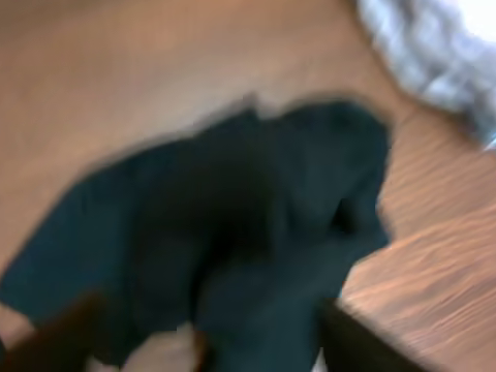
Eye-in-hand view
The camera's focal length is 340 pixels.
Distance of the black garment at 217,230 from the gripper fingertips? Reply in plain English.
I estimate 246 mm.
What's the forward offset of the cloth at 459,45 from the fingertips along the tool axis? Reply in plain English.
Estimated 255 mm.
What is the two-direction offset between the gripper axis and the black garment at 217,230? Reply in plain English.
It's 7 mm right and 118 mm down in the gripper's frame.
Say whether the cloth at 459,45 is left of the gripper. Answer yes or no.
No
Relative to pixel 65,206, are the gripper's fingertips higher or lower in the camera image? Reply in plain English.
In the camera image, the gripper's fingertips appear lower than pixel 65,206.
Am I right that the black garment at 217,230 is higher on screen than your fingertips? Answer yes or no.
Yes.
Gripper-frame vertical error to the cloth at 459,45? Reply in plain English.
Approximately 55 mm up.
